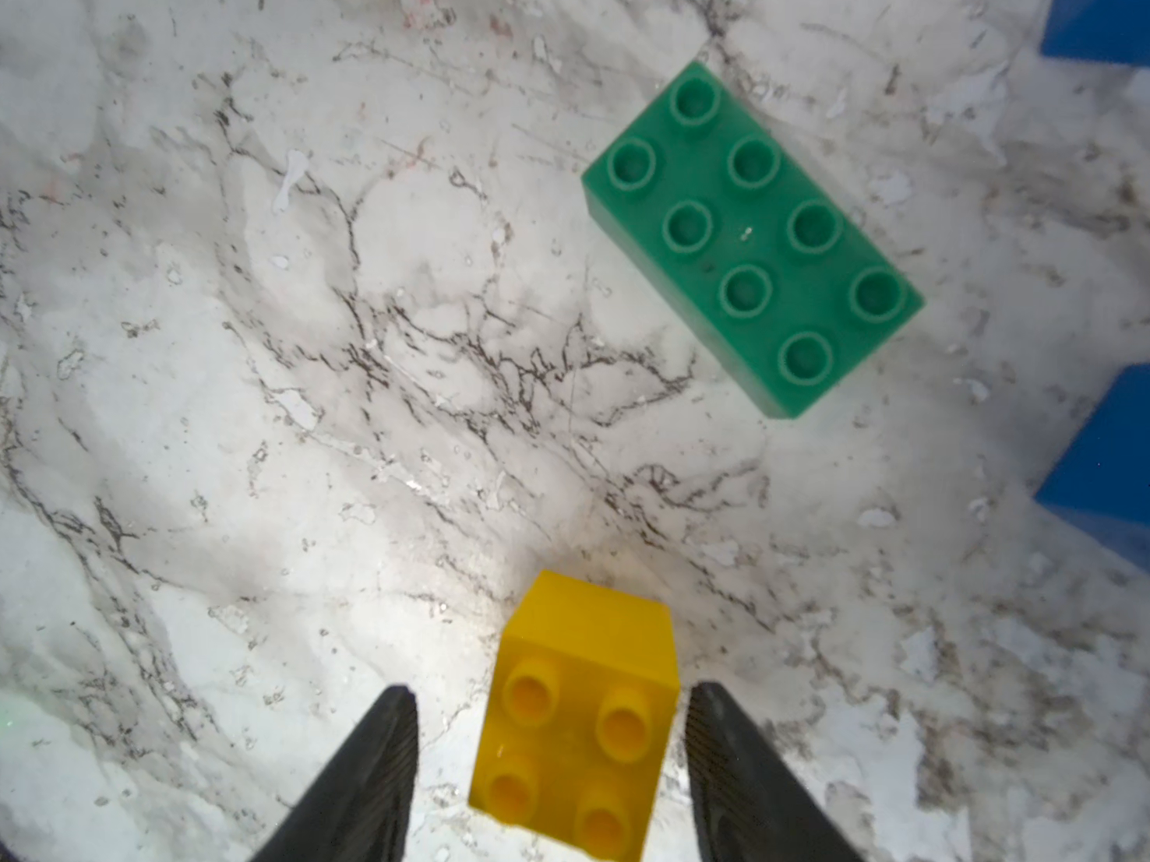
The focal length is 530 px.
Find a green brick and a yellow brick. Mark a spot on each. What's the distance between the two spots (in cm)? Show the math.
Green brick: pixel (755, 257), depth ≈ 10.3 cm
Yellow brick: pixel (583, 694), depth ≈ 8.9 cm
Gap across the image ≈ 8.1 cm
Depth gap = 10.3 - 8.9 = 1.4 cm
Total distance = √(gap across the image² + depth gap²) = √(8.1² + 1.4²) = 8.2 cm
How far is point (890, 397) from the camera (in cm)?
11.6
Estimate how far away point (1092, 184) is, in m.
0.109
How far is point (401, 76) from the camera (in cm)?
13.6
